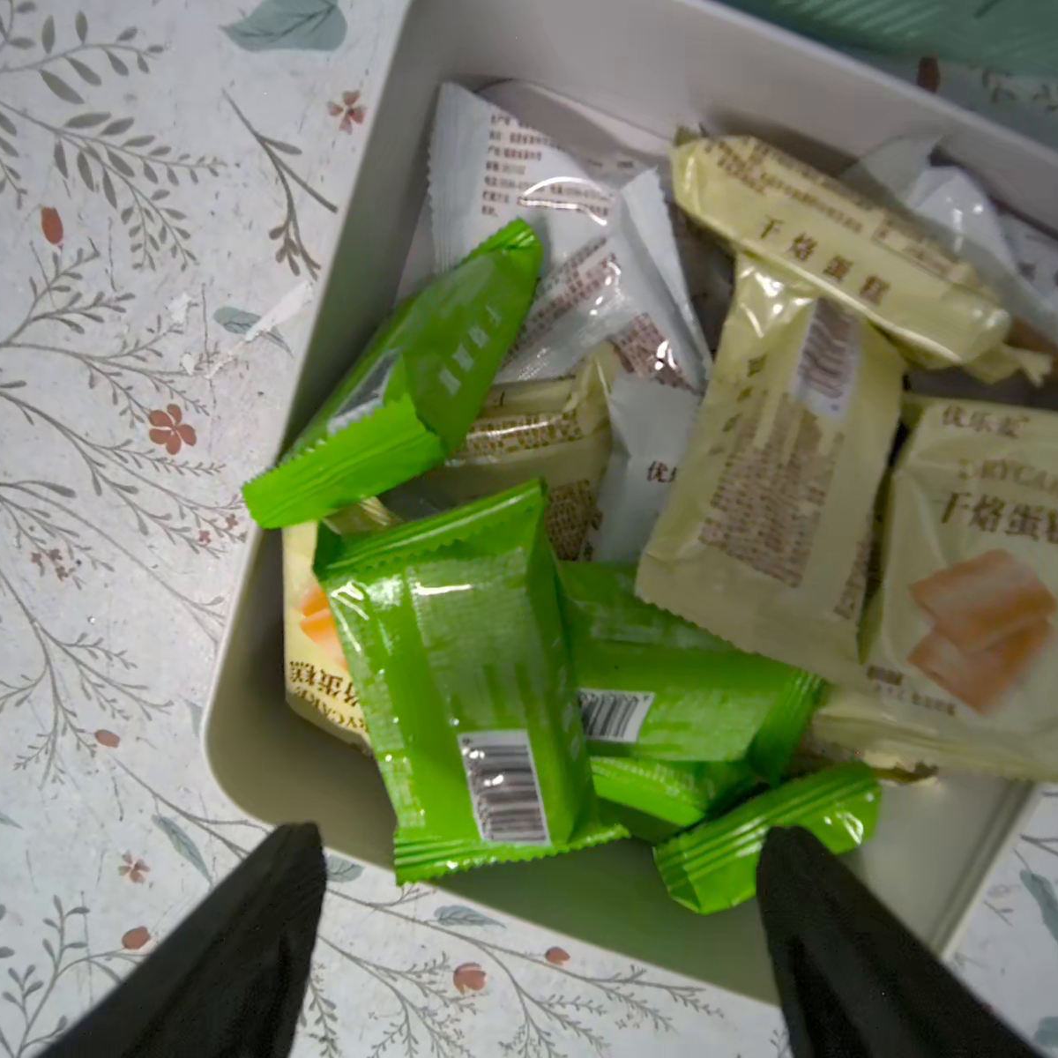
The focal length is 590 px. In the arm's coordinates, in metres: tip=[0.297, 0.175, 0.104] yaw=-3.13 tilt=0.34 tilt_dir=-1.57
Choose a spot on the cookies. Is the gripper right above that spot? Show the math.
Cookies: at (771, 478)
Where the gripper would land: (550, 772)
Gap right in the image: about 0.045 m
Gap up in the image: about 0.054 m
Image right, in the arm's axes = (cos(yaw), sin(yaw)) = (cos(-3.13), sin(-3.13)) = (-1.000, -0.012)
Image up, in the arm's axes = (-sin(yaw), cos(yaw)) = (0.012, -1.000)
Move = gap right * image right + gap up * image up = 0.045 * (-1.000, -0.012) + 0.054 * (0.012, -1.000) = (-0.044, -0.055) m
Goal = tip + move = (0.297, 0.175) + (-0.044, -0.055) = (0.253, 0.120) m
Distance to move = sqrt((-0.044)^2 + (-0.055)^2) = 0.070 m
Lined up (within 0.02 m)? 0.070 >= 0.02, so no
